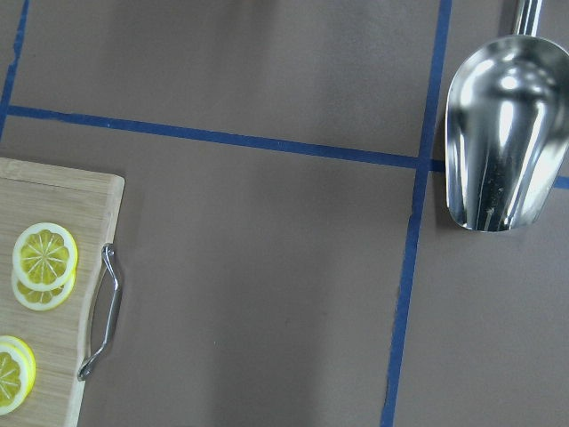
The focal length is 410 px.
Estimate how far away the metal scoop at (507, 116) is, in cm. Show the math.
Actual span ~ 14.2 cm
Edge pixels: (507, 36), (507, 229)
Span in pixels = 229 - 36 = 193 px
Depth = focal length * actual span / span in pixels = 410 * 14.2 / 193 = 30.2 cm
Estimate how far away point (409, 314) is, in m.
0.332
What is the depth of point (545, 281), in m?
0.323
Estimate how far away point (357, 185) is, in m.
0.347
